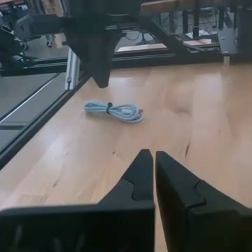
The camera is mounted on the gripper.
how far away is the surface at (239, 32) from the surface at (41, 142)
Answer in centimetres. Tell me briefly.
A string stretched from the surface at (41, 142) to the surface at (239, 32) would measure 42.8cm.
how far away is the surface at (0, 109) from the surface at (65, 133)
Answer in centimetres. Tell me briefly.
A string stretched from the surface at (65, 133) to the surface at (0, 109) would measure 251.1cm.
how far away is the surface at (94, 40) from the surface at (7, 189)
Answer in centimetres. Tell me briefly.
A string stretched from the surface at (7, 189) to the surface at (94, 40) would measure 20.4cm.
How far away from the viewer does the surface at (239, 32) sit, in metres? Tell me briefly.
Measured from the camera, the surface at (239, 32) is 0.447m away.
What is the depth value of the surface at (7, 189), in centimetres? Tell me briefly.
Along the camera's viewing axis, the surface at (7, 189) is 26.0cm out.
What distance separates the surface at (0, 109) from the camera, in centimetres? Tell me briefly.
From the viewpoint of this photo, the surface at (0, 109) is 250.8cm away.
